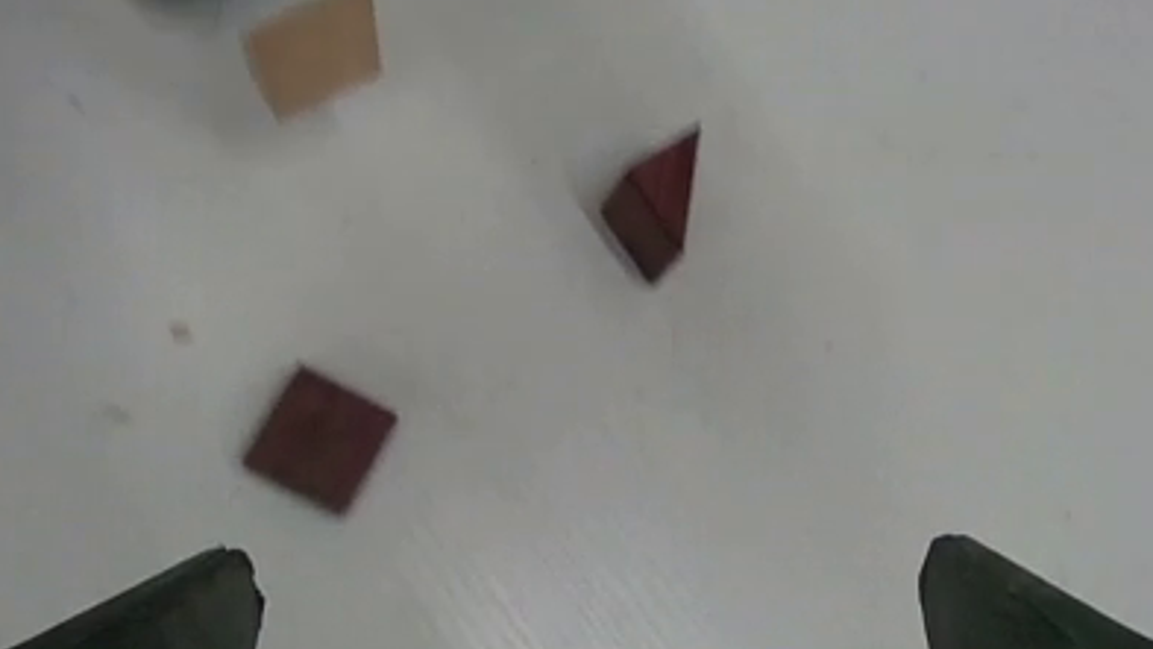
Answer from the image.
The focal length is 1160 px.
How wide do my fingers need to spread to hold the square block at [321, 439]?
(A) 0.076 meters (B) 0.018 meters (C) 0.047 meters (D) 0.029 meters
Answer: (D) 0.029 meters
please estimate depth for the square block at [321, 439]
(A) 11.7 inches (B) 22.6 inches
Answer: (A) 11.7 inches
